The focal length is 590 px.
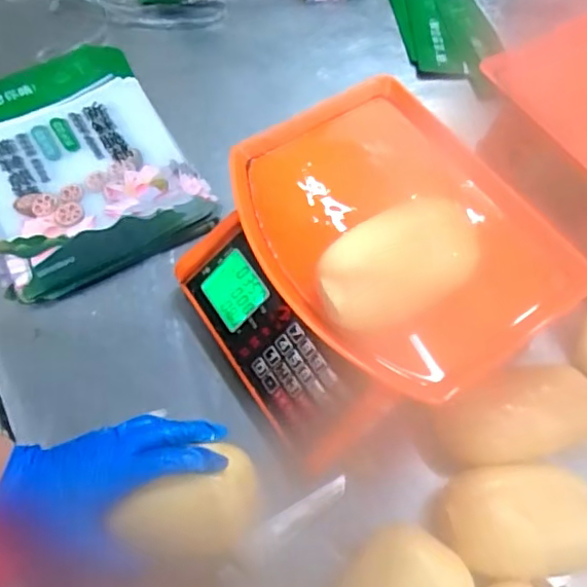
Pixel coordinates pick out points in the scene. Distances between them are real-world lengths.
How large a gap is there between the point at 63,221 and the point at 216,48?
0.327 metres

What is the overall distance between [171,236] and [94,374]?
0.154 meters

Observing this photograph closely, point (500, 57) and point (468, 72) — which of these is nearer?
point (500, 57)

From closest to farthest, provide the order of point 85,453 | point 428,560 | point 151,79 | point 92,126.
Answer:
point 428,560
point 85,453
point 92,126
point 151,79

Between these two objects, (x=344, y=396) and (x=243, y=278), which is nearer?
(x=344, y=396)

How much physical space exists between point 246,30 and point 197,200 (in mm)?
314

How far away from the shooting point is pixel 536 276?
46.6 cm

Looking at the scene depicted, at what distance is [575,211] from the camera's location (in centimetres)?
52.7

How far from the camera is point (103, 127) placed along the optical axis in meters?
0.680

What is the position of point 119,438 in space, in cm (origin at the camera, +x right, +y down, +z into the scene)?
(-13.6, 11.2, 48.3)

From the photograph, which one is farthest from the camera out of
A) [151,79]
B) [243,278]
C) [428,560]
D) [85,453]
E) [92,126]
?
[151,79]

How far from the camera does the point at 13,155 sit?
2.149 feet

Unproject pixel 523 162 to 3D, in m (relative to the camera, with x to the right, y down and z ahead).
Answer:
(0.219, -0.125, 0.535)

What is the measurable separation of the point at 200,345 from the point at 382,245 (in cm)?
23.8

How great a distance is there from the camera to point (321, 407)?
505 mm

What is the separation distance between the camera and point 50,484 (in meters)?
0.454

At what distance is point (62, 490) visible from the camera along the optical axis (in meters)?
0.456

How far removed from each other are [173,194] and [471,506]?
1.372 feet

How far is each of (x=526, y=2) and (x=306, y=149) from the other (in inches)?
19.07

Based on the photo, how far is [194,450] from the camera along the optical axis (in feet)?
1.524

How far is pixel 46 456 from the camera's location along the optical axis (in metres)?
0.466

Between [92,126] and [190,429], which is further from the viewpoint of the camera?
[92,126]

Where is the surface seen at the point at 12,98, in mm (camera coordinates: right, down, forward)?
(-327, -232, 687)
